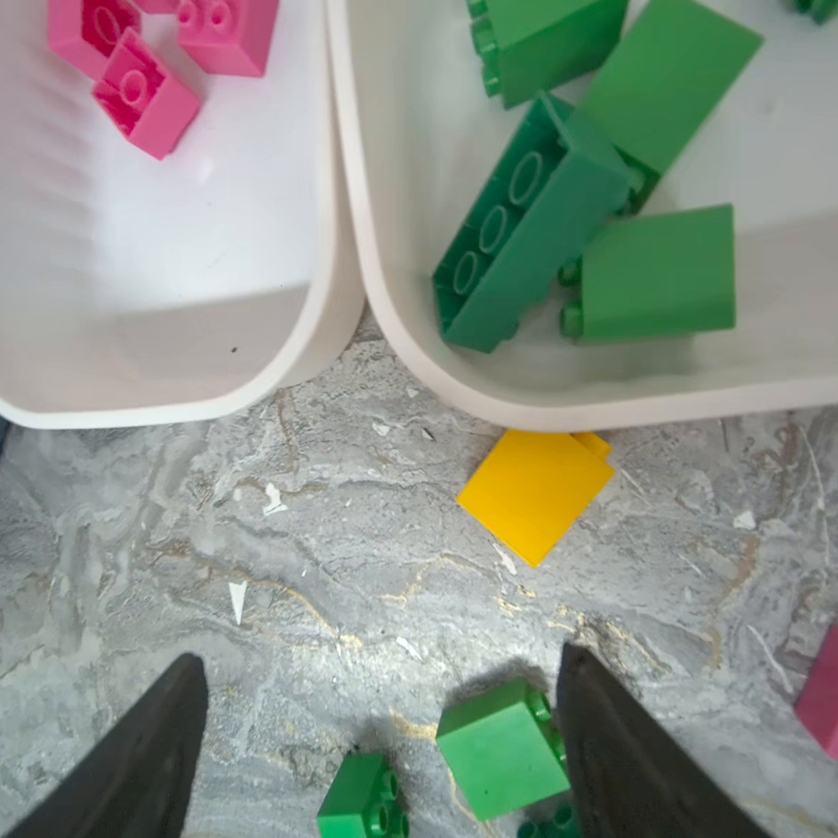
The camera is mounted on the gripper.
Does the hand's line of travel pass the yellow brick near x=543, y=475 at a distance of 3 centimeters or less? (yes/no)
no
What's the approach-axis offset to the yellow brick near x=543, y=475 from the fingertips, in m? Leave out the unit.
0.060
